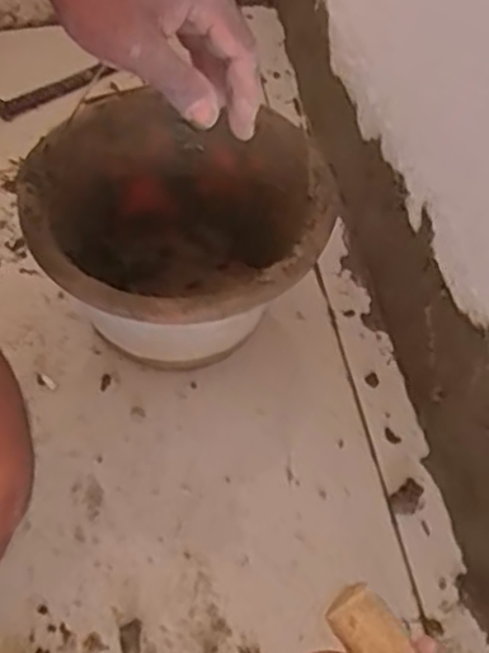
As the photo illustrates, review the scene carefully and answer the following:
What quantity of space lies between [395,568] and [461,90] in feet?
1.167

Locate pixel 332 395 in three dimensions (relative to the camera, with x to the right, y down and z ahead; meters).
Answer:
(0.077, 0.061, 0.708)

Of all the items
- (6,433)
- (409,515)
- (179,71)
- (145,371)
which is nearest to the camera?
(6,433)

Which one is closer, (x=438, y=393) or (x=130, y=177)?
(x=438, y=393)

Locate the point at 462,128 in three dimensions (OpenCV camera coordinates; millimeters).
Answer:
(147, -134, 530)

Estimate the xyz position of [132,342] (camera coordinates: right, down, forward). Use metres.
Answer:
(-0.099, 0.014, 0.685)

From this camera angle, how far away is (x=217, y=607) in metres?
0.595

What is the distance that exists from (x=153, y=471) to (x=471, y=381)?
0.266 m

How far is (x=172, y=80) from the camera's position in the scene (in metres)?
0.406

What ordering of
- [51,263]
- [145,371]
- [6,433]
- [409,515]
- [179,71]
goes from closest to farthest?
[6,433], [179,71], [51,263], [409,515], [145,371]

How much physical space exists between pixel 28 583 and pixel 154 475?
0.128 metres

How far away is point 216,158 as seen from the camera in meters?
0.730

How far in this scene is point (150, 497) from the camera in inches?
25.32

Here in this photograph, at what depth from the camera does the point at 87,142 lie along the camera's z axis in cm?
70.4

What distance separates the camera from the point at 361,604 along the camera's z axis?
0.442 metres

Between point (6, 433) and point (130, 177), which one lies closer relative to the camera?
point (6, 433)

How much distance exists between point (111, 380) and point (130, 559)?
0.165 m

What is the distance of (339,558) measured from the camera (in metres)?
0.622

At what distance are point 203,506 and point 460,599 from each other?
8.00 inches

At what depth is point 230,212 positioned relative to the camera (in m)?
0.760

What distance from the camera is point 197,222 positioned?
30.89 inches

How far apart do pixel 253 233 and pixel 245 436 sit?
203 mm

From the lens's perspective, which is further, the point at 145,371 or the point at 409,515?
the point at 145,371
